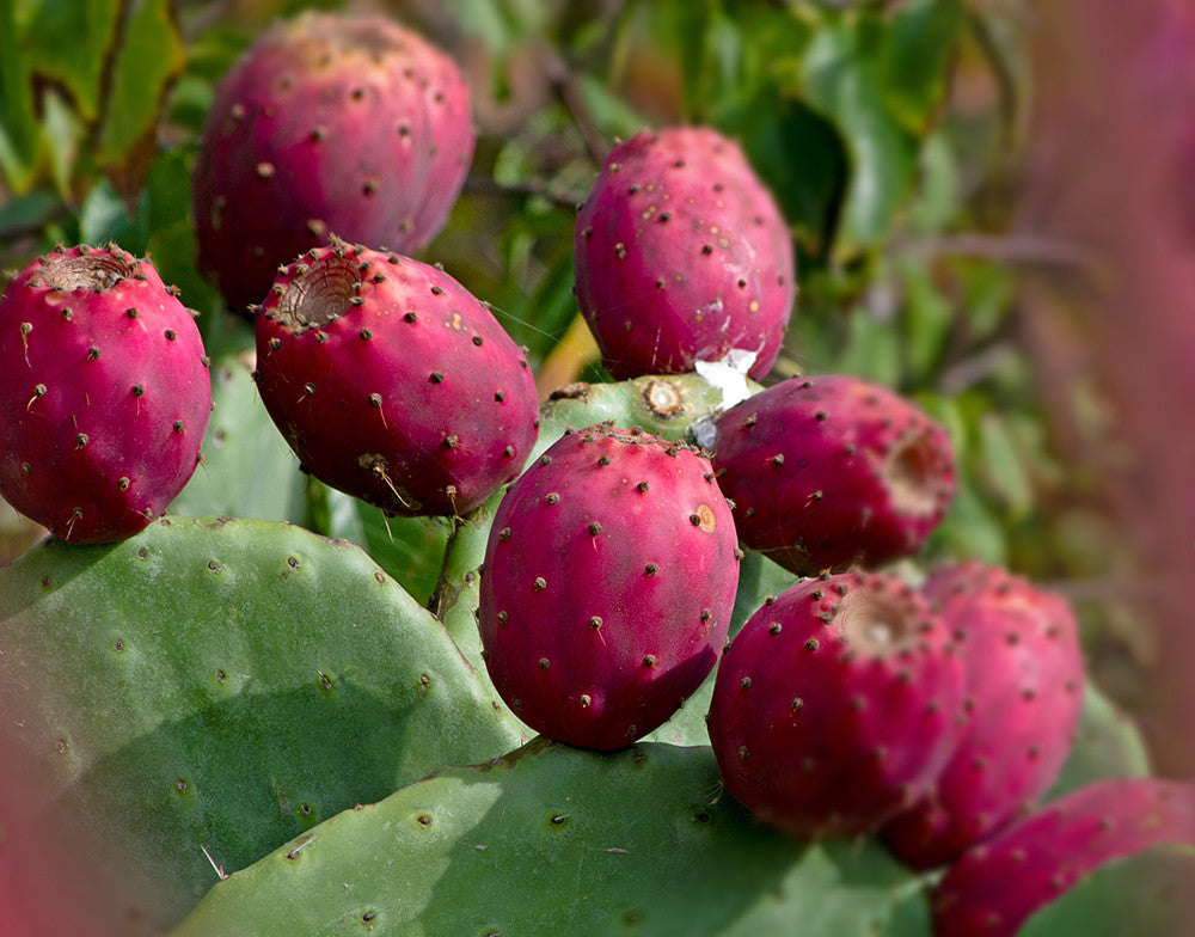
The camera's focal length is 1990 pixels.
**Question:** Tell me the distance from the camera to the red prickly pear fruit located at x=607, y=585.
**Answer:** roughly 40.6cm

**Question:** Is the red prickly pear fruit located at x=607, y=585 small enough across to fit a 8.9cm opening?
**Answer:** yes

